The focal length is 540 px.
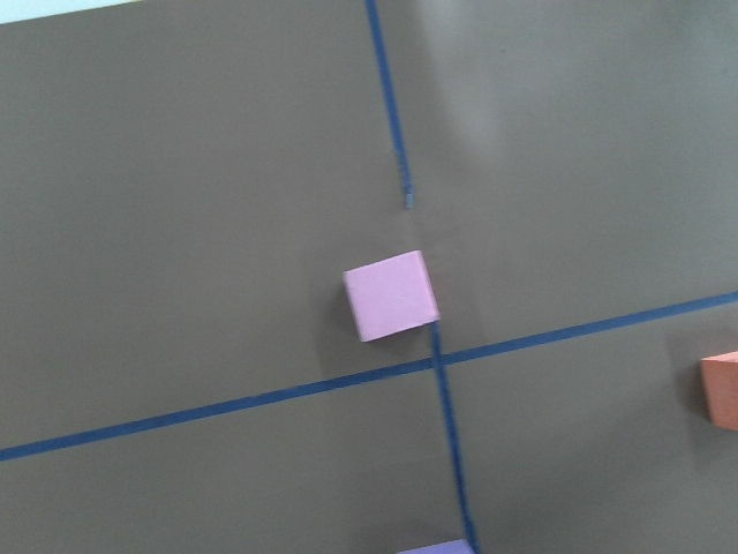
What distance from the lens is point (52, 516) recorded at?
1.486 feet

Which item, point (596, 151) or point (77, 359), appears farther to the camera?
point (596, 151)

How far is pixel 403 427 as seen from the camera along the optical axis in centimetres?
47.8

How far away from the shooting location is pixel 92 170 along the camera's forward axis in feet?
1.593

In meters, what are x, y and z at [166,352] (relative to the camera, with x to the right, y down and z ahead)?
(-0.179, 0.065, 0.473)

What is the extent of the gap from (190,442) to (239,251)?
17.3cm

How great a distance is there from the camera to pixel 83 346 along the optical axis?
469 millimetres

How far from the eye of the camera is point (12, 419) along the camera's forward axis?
0.459 m

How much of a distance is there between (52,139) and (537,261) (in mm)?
461

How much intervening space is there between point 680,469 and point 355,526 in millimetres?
301

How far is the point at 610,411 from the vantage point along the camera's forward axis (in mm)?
491

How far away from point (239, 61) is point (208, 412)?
324 millimetres

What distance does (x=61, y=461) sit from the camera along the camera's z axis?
458 mm

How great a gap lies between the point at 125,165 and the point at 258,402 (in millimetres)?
247

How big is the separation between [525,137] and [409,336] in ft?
0.724

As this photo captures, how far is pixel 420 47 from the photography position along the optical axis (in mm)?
516

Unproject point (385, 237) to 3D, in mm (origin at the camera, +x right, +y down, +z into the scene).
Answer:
(15, -39, 496)

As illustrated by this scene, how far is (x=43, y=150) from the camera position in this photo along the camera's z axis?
0.485 m

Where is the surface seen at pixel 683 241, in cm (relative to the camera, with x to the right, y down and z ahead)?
(30.2, -3.6, 51.4)

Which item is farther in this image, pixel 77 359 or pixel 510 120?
pixel 510 120
